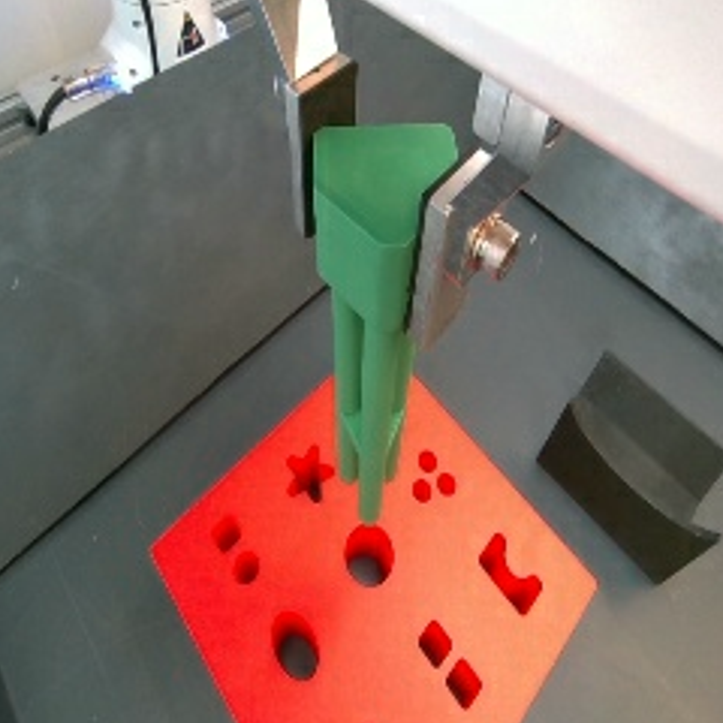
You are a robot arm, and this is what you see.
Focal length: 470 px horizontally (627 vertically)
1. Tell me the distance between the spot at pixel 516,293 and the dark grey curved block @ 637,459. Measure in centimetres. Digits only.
17.4
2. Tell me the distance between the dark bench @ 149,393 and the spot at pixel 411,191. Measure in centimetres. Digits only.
35.5
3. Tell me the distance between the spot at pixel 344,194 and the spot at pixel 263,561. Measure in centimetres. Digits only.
25.8
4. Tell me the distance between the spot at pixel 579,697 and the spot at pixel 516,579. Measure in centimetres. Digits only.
8.5
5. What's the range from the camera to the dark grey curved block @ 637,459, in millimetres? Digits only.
442
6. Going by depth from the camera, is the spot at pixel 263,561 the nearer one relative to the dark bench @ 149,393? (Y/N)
Y
